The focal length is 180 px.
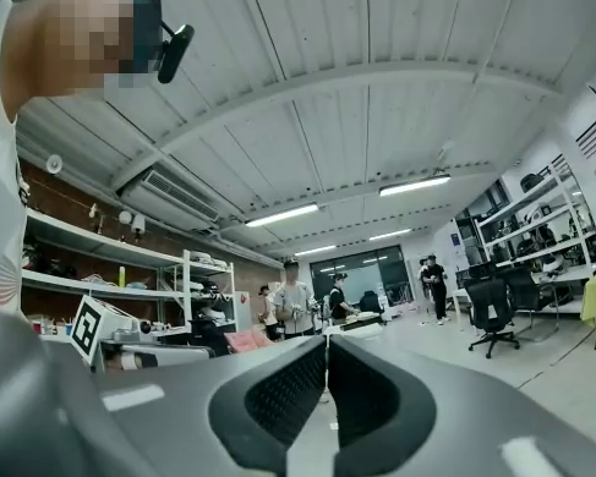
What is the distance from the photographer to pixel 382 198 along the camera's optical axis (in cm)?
360.7

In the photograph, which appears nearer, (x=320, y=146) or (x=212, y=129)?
(x=212, y=129)

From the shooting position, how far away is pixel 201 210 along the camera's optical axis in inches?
108.96

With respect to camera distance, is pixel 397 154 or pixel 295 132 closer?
pixel 295 132

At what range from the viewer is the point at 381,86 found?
55.89 inches

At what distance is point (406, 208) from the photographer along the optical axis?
4113 mm

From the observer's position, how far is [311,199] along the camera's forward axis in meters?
3.252

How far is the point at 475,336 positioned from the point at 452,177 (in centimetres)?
277.1

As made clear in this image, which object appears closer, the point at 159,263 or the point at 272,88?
the point at 272,88

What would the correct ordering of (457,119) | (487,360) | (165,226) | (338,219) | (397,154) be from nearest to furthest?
(487,360)
(457,119)
(397,154)
(165,226)
(338,219)

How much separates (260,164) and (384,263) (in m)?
4.028

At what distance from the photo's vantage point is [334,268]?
4911 millimetres

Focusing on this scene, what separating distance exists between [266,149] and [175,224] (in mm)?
1995

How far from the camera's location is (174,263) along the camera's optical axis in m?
2.365

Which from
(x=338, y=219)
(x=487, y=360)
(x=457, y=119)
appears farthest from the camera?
(x=338, y=219)

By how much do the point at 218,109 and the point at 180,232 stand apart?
2.301 metres

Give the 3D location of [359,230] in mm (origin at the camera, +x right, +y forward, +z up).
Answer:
(1604, 4704, 221)

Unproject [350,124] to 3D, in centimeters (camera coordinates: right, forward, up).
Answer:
(56.3, 189.6, 133.0)

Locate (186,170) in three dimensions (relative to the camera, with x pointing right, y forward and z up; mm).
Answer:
(-1399, 2147, 837)

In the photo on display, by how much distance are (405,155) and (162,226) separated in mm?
3951

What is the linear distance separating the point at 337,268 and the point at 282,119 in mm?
3924

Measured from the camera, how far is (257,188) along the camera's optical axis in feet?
9.582

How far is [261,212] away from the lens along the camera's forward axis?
11.476ft
